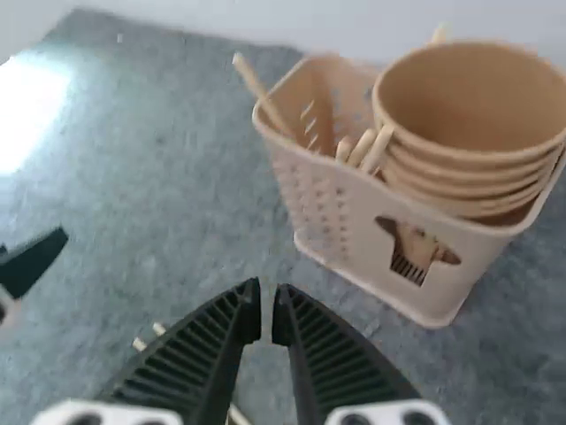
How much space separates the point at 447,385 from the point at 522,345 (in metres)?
0.059

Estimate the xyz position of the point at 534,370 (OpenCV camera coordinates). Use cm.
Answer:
(17.2, 11.0, 27.0)

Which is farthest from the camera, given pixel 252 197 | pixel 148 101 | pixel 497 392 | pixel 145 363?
pixel 148 101

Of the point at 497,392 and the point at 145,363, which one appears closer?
the point at 145,363

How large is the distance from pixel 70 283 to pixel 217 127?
8.38 inches

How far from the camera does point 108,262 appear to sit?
1.230 ft

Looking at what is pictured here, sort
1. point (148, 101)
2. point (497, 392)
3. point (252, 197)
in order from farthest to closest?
point (148, 101)
point (252, 197)
point (497, 392)

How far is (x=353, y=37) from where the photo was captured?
0.460m

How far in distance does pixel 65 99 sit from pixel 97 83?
0.149 feet

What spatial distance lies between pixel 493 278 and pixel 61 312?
360 millimetres

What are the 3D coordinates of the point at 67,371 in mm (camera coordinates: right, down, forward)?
(-173, 134, 330)

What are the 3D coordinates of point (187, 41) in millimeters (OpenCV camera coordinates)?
(-121, -221, 537)

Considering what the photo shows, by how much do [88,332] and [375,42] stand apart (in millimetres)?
409

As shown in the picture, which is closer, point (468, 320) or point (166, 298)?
point (468, 320)

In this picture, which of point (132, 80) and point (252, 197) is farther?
point (132, 80)

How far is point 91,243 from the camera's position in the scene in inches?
15.43

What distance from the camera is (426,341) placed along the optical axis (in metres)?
0.290

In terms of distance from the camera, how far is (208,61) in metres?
0.508

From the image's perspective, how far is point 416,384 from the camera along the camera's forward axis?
0.279 meters

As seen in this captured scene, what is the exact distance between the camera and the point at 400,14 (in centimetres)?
41.0

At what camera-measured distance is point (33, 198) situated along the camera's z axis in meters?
0.446

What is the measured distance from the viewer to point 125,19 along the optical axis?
23.43 inches

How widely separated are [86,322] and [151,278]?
0.065 m
